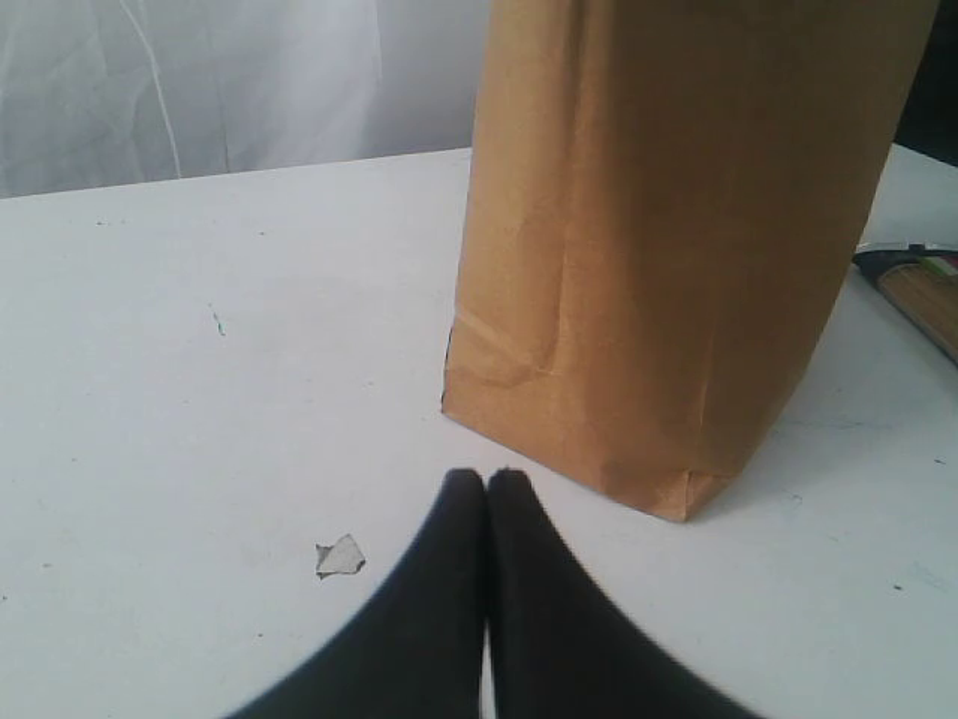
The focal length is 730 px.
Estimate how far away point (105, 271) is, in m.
0.517
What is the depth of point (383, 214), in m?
0.625
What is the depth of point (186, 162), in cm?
70.7
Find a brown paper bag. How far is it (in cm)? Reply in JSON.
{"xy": [680, 156], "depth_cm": 25.3}
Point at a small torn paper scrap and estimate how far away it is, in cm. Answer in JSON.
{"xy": [340, 557], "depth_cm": 31.4}
